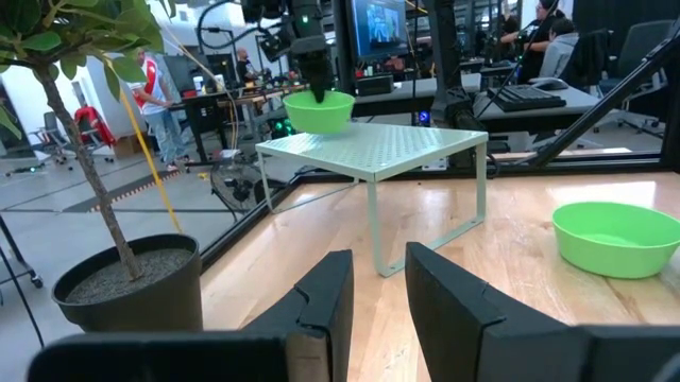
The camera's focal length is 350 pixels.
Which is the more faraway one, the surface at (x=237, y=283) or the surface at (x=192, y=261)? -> surface at (x=237, y=283)
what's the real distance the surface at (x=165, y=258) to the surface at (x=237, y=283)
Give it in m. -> 0.113
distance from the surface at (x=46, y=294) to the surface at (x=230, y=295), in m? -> 2.323
